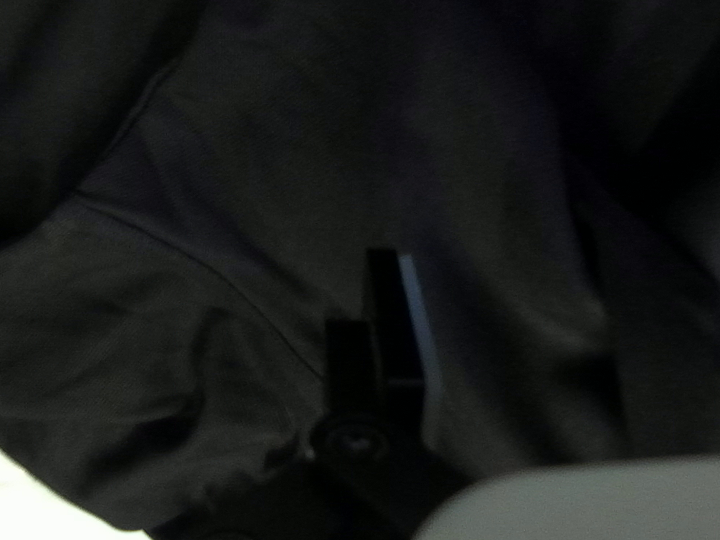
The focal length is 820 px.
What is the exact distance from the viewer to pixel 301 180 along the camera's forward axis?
0.20 m

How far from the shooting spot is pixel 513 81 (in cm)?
18.7

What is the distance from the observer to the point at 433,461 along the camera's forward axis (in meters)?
0.10

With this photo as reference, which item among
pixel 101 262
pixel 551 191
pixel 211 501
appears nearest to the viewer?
pixel 551 191

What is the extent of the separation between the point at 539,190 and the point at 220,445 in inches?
4.45

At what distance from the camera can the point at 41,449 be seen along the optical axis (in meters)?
0.25

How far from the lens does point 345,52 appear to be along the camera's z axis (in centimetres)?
19.3

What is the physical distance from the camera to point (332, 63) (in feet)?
0.64

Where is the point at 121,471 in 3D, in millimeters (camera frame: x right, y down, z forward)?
(-71, 60, 240)

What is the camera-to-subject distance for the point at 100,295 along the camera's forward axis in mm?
231

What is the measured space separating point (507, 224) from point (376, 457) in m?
0.10

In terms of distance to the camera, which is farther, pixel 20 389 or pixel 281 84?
pixel 20 389

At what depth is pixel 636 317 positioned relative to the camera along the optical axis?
0.19m

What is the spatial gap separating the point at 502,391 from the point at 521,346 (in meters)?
0.01

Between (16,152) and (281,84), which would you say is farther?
(16,152)

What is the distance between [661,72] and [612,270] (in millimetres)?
44

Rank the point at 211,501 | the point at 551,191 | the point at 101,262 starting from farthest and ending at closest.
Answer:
1. the point at 211,501
2. the point at 101,262
3. the point at 551,191

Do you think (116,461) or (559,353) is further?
(116,461)

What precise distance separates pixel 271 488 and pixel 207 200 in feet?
0.39

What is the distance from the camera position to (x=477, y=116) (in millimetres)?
188

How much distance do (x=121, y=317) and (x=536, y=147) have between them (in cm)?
12.4

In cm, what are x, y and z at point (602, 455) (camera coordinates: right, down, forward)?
(5.8, 4.5, 20.2)

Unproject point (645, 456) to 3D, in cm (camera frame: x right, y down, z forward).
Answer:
(6.4, 4.2, 19.2)
